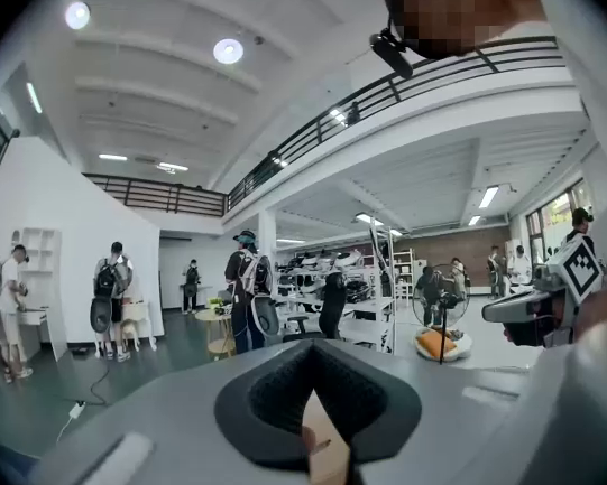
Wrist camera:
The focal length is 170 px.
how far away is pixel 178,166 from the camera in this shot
5.87 m

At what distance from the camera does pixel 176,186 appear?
4.04 m

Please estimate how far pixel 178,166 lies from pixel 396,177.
7.69 m

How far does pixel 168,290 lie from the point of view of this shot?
4.09 m

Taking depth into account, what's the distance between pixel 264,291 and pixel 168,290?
4.28 m

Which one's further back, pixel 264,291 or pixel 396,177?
pixel 396,177

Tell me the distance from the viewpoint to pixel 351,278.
2.20 m

